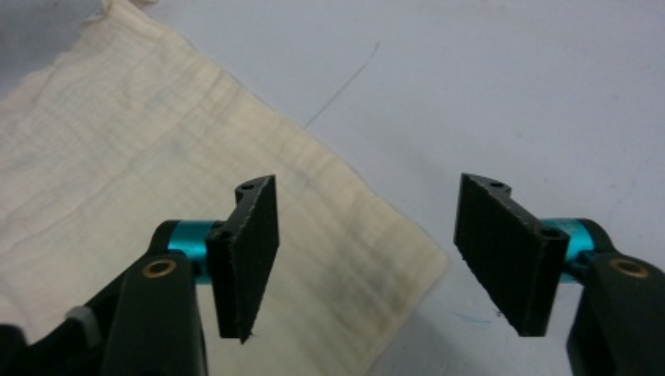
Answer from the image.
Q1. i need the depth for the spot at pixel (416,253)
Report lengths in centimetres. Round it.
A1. 13 cm

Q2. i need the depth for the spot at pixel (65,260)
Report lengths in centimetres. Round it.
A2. 16 cm

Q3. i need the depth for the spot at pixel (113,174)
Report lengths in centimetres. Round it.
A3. 18 cm

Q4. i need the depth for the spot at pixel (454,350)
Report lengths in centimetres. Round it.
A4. 12 cm

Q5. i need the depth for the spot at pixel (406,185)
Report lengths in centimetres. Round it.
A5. 15 cm

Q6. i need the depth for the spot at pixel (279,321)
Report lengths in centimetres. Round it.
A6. 13 cm

